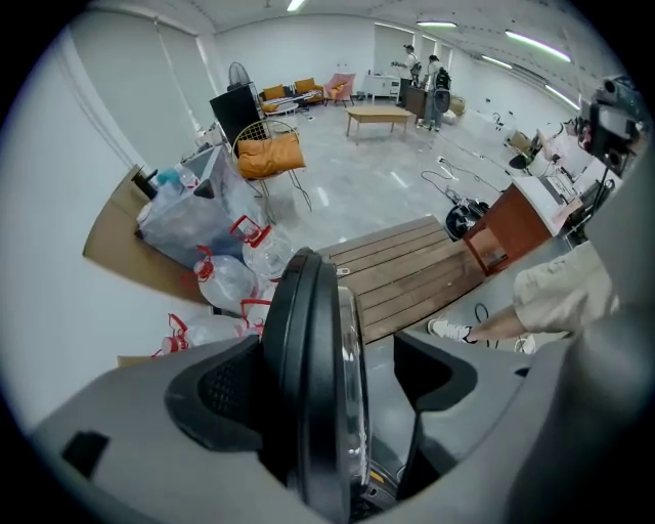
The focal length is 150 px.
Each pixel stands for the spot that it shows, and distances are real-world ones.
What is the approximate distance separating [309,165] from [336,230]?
1129 mm

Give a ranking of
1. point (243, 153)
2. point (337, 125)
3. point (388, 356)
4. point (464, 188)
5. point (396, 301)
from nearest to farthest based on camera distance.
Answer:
point (388, 356), point (396, 301), point (243, 153), point (464, 188), point (337, 125)

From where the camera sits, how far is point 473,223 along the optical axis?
108.7 cm

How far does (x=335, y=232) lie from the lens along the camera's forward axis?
50.70 inches

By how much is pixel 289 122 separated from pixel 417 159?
2.371 m

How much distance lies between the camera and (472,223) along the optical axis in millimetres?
1087

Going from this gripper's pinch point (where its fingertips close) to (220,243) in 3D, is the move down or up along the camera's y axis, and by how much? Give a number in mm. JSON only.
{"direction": "up", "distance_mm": 140}

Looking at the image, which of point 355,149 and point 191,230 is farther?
point 355,149

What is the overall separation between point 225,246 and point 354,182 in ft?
4.579

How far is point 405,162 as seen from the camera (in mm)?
1733

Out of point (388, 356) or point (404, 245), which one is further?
point (404, 245)

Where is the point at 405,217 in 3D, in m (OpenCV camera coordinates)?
(0.693, -0.381, 1.315)

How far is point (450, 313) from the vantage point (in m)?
0.745

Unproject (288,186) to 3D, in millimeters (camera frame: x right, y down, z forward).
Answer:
(-477, -820, 1631)

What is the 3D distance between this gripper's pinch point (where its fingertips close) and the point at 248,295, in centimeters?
73.5

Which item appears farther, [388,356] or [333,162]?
[333,162]

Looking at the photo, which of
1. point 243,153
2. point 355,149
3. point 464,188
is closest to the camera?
point 243,153

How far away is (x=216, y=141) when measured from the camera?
160.4 cm

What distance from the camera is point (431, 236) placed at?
109.2 centimetres

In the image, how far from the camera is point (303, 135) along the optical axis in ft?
7.461

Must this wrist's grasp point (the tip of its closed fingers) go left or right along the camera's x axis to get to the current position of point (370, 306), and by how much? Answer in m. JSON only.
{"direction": "right", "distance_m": 0.221}

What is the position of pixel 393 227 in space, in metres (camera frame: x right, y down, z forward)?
(0.500, -0.248, 1.162)

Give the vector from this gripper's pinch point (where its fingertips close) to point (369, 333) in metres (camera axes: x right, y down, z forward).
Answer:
(0.204, 0.343, 0.656)

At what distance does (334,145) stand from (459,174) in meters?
1.840

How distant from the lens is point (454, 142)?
209.9cm

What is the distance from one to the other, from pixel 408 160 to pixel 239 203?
211.5 cm

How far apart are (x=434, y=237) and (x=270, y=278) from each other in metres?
1.206
